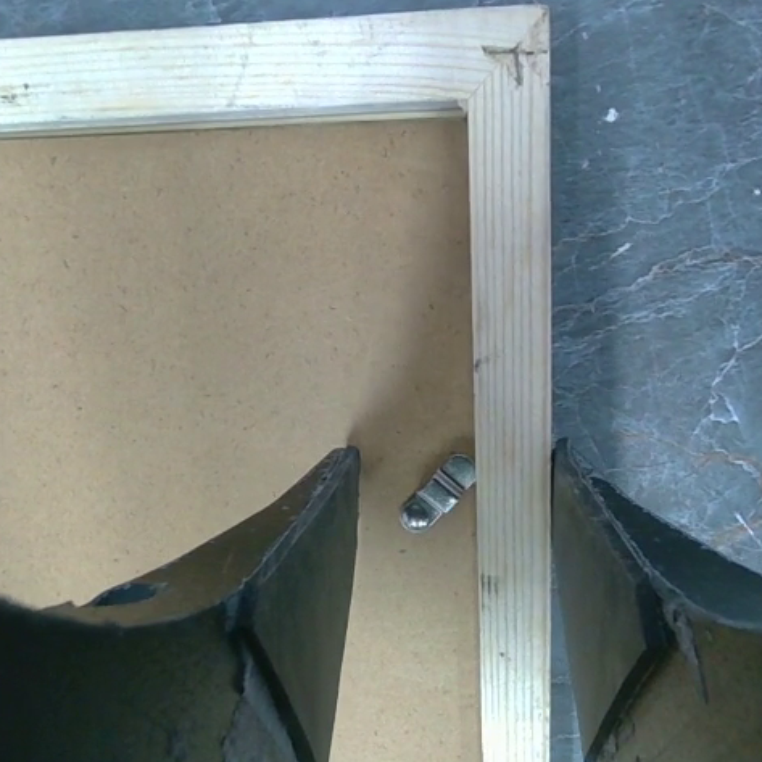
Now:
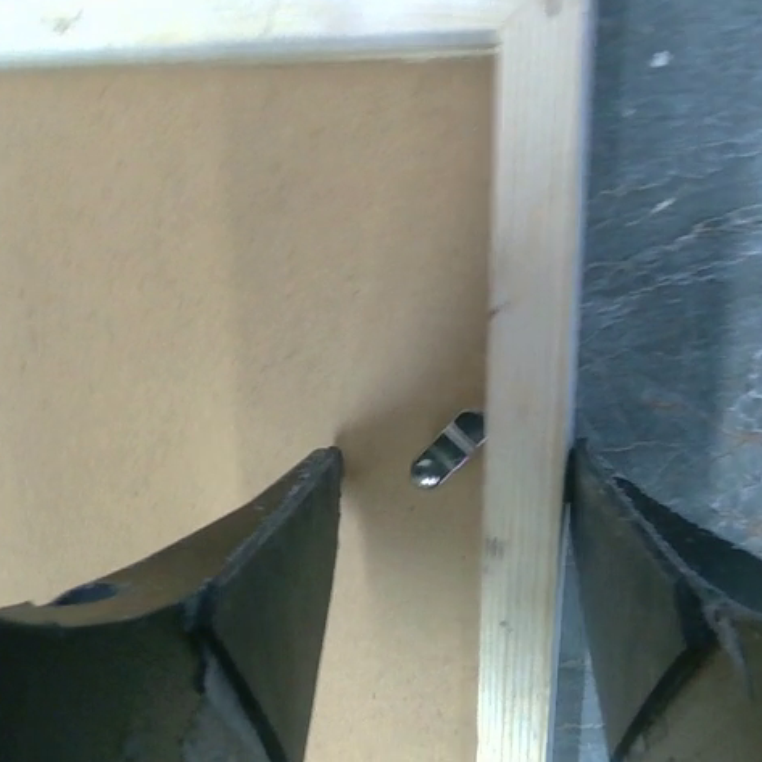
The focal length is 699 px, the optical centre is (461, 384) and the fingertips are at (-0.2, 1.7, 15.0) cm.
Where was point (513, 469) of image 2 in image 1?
[502, 507]
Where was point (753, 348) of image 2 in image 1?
[710, 376]
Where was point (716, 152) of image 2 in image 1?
[667, 199]
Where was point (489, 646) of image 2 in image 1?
[490, 676]
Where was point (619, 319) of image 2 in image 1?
[587, 357]
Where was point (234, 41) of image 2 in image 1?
[197, 111]
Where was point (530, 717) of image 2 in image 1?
[532, 737]
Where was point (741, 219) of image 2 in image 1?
[693, 260]
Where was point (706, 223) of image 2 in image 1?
[661, 264]
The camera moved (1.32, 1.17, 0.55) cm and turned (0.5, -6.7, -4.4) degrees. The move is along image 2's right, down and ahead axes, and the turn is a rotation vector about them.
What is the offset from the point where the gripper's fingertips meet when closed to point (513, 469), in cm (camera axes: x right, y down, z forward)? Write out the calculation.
In image 1: (502, 507)
Lens distortion: small
With the camera's turn undone = (502, 507) rotated by (-0.5, 6.7, 4.4) degrees = (575, 521)
Shift in x = 575 − 513 = 62 px
Pixels from centre = 575 − 461 = 114 px
Depth = (focal length × move right − pixels from centre × move ahead) / shift = (699 × 1.32 − 114 × 0.55) / 62 = (922.68 − 62.7) / 62 = 859.98 / 62 = 13.9 cm
Right of the camera = (x − centre x) × depth / focal length = (513 − 461) × 13.9 / 699 = 1.0 cm
Down from the camera = (y − centre y) × depth / focal length = (469 − 384) × 13.9 / 699 = 1.7 cm
From the fingertips = (right, down, depth) − fingertips = (1.0, 1.7, 13.9) − (-0.2, 1.7, 15.0) = (1.2, 0.0, -1.1) cm
Between the fingers? yes
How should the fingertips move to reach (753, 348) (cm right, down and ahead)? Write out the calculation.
In image 1: (710, 376)
Lens distortion: small
With the camera's turn undone = (710, 376) rotated by (-0.5, 6.7, 4.4) degrees = (806, 405)
Shift in y = 405 − 348 = 57 px
Pixels from centre = 405 − 384 = 21 px
Depth = (focal length × move down − pixels from centre × move ahead) / shift = (699 × 1.17 − 21 × 0.55) / 57 = (817.83 − 11.55) / 57 = 806.28 / 57 = 14.1 cm
Right of the camera = (x − centre x) × depth / focal length = (753 − 461) × 14.1 / 699 = 5.9 cm
Down from the camera = (y − centre y) × depth / focal length = (348 − 384) × 14.1 / 699 = -0.7 cm
From the fingertips = (right, down, depth) − fingertips = (5.9, -0.7, 14.1) − (-0.2, 1.7, 15.0) = (6.1, -2.4, -0.9) cm
Between the fingers? no
